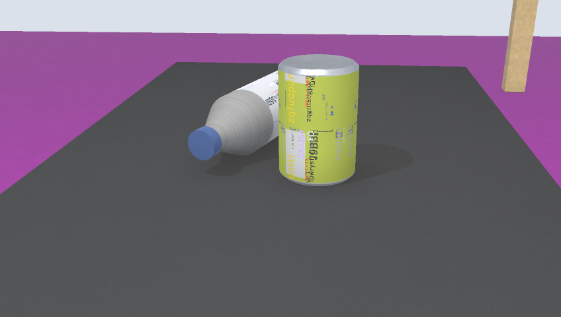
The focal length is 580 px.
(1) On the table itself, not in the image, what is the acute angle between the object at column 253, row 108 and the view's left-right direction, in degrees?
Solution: 64 degrees
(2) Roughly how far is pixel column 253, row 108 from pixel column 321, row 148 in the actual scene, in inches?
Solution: 3.8 inches
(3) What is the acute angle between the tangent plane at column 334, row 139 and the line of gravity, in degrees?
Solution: 0 degrees
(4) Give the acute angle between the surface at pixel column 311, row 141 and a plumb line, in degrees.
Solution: 0 degrees
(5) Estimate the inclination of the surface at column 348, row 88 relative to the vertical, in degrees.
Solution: 0 degrees
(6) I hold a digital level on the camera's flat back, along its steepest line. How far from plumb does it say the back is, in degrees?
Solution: 22 degrees
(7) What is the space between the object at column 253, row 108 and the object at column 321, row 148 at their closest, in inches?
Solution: 1.0 inches
